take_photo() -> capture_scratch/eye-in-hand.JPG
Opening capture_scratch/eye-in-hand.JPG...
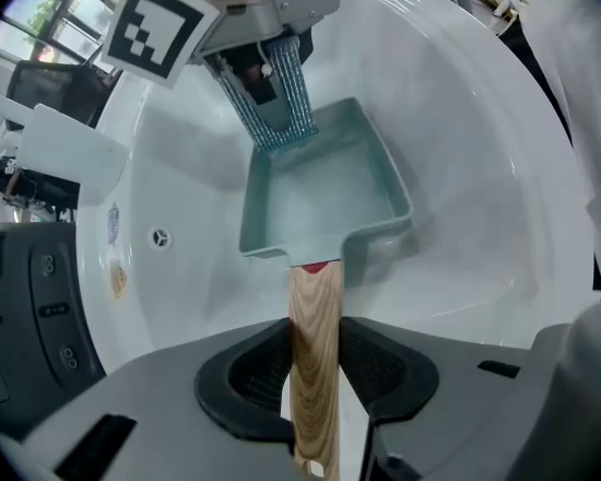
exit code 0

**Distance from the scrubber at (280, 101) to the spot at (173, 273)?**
202 millimeters

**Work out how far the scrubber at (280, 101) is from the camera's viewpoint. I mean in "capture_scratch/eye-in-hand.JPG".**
129 millimeters

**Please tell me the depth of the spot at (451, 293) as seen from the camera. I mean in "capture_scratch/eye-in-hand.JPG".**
108 millimeters

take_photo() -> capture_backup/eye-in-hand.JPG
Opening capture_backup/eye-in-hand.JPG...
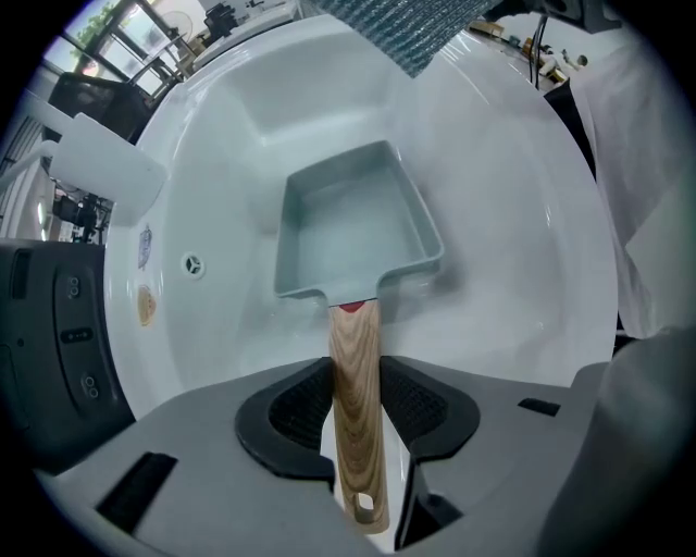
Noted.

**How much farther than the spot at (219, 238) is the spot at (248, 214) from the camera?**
48 millimeters

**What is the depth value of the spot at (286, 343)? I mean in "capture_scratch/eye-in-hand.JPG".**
93 millimeters

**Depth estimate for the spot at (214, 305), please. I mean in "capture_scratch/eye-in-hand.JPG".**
177 millimeters

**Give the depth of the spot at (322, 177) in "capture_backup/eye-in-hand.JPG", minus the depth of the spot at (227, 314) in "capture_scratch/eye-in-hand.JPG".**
61 millimeters

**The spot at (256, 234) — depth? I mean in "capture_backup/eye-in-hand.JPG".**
216 millimeters

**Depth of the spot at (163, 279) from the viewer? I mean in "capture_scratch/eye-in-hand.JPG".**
137 millimeters

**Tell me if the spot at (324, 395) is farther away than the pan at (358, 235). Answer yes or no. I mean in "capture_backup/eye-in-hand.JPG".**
no

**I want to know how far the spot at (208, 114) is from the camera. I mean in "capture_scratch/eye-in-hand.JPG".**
225 millimeters

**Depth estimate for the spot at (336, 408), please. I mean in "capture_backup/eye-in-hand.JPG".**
90 millimeters

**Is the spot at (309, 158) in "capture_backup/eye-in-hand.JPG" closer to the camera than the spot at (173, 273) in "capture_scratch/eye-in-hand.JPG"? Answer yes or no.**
no

